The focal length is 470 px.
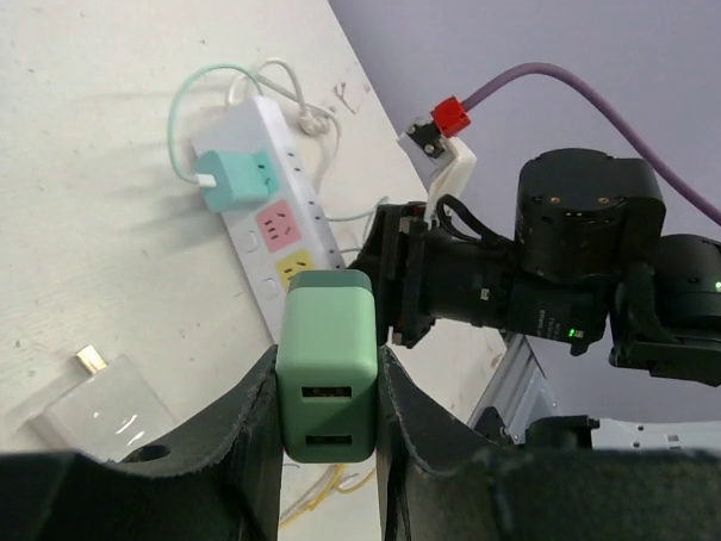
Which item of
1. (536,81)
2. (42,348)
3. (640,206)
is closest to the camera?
(640,206)

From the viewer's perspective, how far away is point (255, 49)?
1.690 feet

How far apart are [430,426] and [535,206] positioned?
178mm

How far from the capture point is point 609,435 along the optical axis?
431 mm

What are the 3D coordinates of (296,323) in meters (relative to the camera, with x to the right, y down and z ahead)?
(-0.017, 0.014, 0.124)

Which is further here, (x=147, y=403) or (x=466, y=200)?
(x=466, y=200)

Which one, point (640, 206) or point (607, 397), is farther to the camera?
point (607, 397)

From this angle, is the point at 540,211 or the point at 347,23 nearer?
the point at 540,211

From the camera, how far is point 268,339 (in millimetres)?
394

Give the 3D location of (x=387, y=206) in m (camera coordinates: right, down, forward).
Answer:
(0.017, -0.040, 0.296)

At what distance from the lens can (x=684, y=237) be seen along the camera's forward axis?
280 mm

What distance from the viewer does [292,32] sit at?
0.582 metres

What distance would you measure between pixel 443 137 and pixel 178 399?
0.250 meters

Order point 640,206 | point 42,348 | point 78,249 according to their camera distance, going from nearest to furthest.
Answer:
point 640,206 < point 42,348 < point 78,249

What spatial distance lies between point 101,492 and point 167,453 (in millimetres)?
35

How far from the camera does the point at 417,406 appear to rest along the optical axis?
0.307 feet

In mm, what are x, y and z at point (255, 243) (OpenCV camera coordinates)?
(-85, -22, 378)

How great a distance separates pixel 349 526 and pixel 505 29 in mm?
633

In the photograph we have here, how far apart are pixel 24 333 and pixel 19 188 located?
9.4cm

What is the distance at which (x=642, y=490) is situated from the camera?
3.2 centimetres

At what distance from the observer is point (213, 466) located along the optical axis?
6.1 cm

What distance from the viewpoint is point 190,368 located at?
334mm

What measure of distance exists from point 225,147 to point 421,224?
0.608ft
